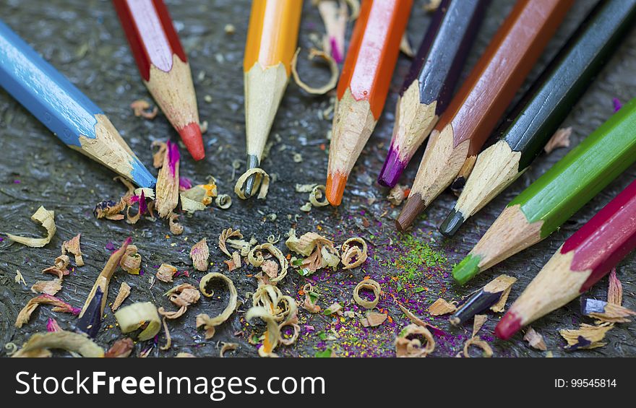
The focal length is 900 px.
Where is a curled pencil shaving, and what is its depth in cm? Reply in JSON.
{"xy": [60, 343], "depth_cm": 12.8}
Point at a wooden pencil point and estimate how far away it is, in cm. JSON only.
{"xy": [407, 133], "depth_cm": 14.0}
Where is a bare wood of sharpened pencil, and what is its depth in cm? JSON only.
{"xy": [550, 289], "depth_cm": 12.8}
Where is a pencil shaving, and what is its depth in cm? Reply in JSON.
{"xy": [209, 293], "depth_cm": 13.5}
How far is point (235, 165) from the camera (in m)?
0.15
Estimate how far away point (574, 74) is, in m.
0.14
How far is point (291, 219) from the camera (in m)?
0.14
